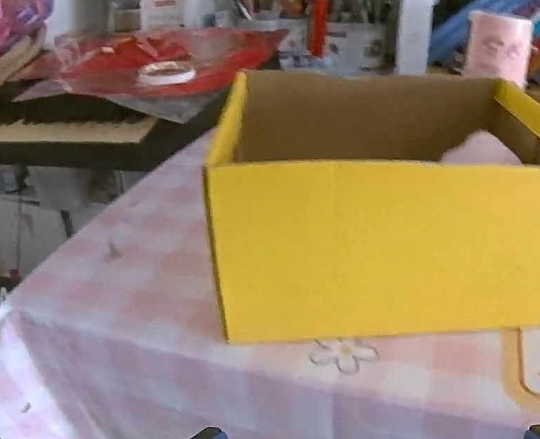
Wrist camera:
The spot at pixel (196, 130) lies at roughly 66.1 centimetres from the camera.
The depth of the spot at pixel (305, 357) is 30.5 centimetres.
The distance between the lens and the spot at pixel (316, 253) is 28.6 centimetres.
